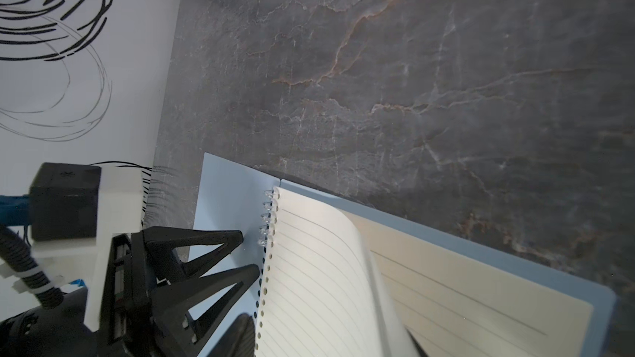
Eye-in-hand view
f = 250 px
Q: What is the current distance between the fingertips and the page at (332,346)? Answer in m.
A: 0.080 m
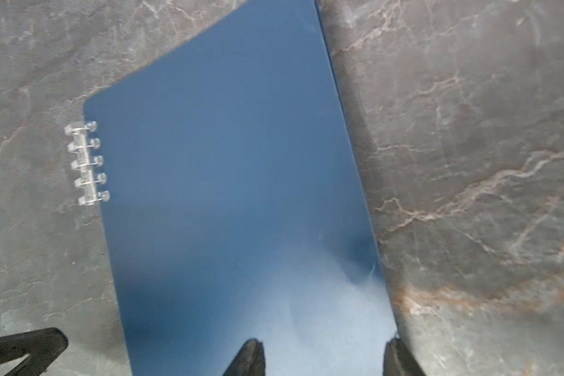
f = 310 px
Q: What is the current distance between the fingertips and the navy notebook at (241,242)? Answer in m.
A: 0.066 m
